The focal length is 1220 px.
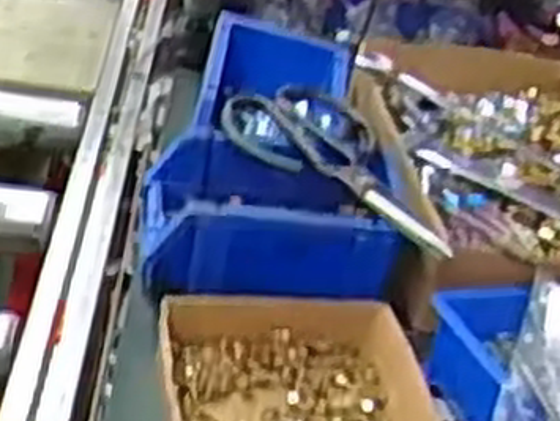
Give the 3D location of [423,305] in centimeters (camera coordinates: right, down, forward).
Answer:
(8.6, 5.8, 74.9)

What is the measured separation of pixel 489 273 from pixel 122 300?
0.218 m

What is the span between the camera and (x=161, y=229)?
744 mm

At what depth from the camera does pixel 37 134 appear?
984 millimetres

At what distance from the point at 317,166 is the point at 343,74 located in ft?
0.440

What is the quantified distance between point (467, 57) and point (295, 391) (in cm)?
40.0

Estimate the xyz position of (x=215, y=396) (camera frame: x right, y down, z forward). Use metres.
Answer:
(-0.036, 0.103, 0.672)

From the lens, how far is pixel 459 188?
86.1cm

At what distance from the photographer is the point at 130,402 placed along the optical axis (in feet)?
2.190

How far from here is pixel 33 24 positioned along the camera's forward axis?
1.085 m

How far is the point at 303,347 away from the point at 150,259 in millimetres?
110

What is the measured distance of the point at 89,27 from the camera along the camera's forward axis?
3.576 feet

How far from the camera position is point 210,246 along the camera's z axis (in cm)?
71.9

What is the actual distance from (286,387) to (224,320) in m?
0.053

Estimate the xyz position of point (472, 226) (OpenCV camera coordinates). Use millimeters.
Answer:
(117, 11, 771)

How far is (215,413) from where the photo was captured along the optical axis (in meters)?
0.655

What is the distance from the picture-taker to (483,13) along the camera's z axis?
230.8cm
